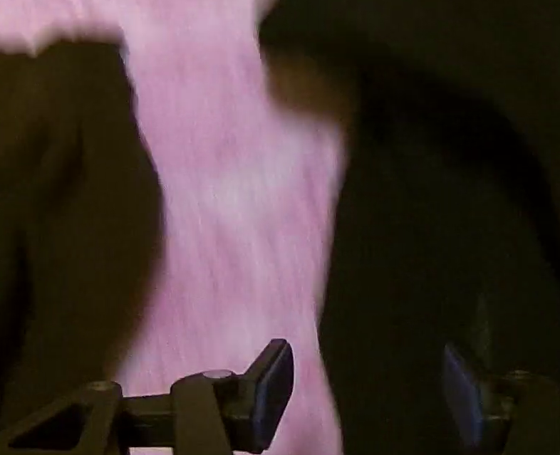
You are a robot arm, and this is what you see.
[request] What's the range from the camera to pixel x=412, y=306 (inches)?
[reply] approximately 8.8in
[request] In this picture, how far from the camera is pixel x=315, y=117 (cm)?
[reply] approximately 27.2cm
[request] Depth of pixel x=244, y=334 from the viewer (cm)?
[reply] approximately 23.3cm
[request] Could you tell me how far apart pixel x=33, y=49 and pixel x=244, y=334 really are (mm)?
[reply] approximately 244mm
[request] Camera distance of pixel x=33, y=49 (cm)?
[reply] approximately 32.1cm
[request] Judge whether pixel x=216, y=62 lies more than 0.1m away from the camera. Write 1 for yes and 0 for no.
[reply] 1
